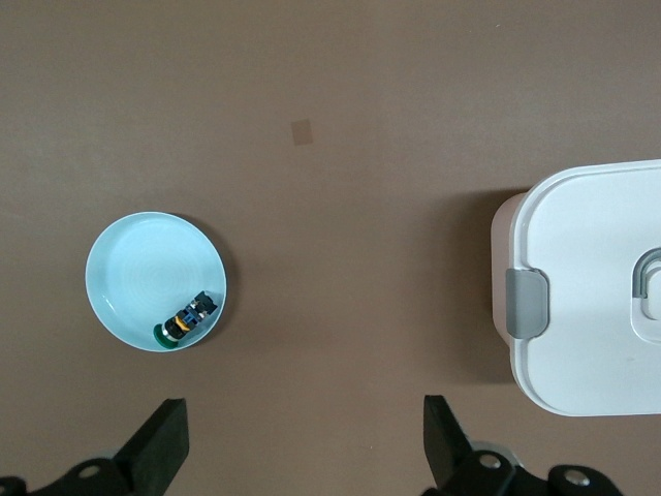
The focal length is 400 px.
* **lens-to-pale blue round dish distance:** 0.529 m
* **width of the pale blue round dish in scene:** 0.184 m
